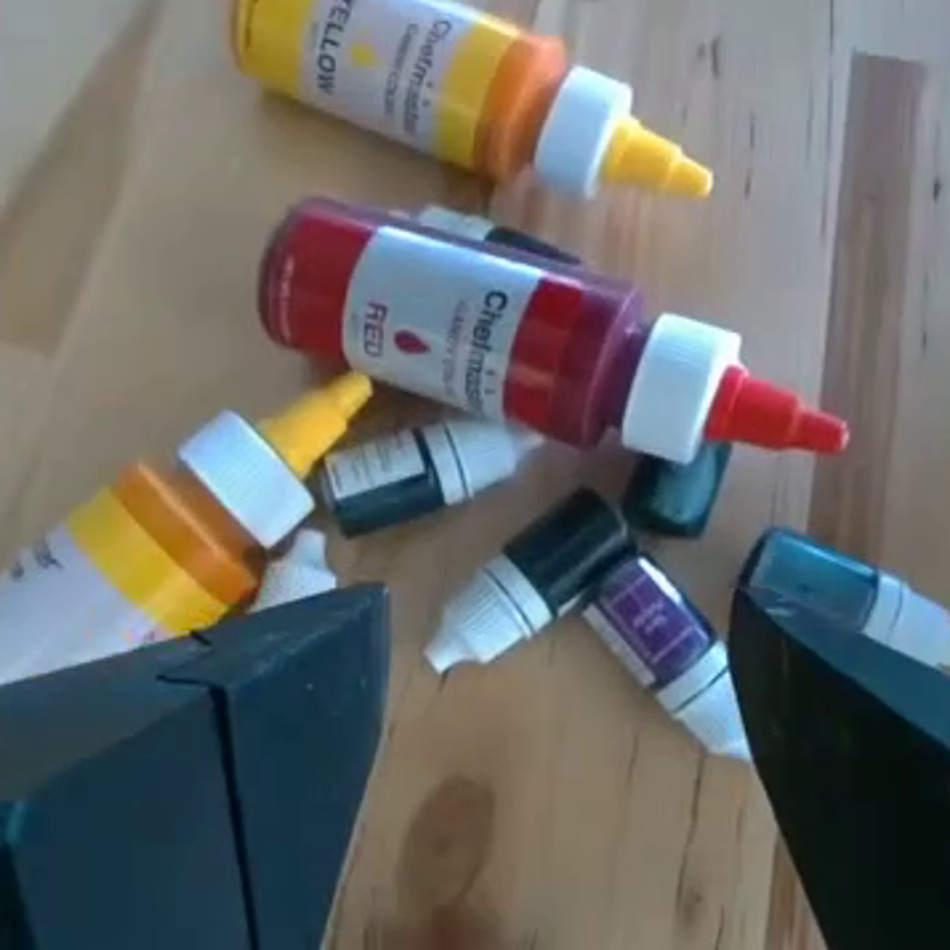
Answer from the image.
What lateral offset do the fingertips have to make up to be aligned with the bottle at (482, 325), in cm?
Laterally, the bottle at (482, 325) lies away from the gripper tips by 1.2 cm to the left.

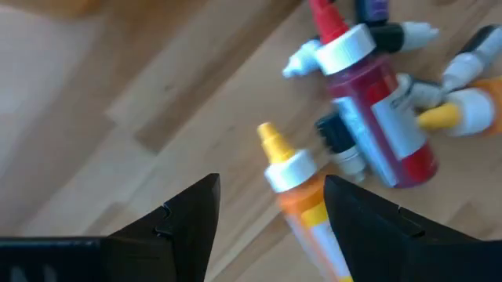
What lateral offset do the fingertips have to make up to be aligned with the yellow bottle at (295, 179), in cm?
Laterally, the yellow bottle at (295, 179) lies away from the gripper tips by 1.4 cm to the right.

